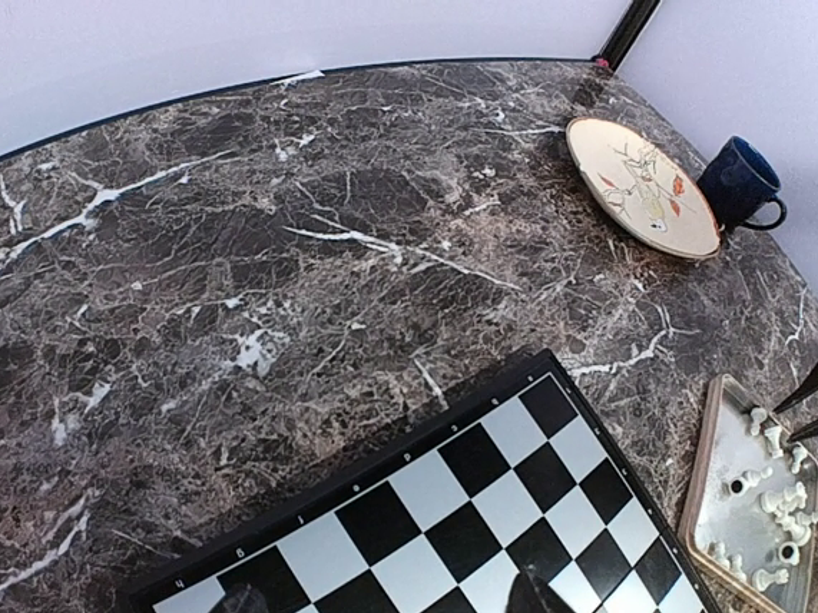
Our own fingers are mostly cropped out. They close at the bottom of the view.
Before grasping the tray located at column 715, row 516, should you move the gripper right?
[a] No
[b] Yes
b
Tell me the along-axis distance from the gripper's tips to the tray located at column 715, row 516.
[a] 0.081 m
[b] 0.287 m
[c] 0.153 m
c
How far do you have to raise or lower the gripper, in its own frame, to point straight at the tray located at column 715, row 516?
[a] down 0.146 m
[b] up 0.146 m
a
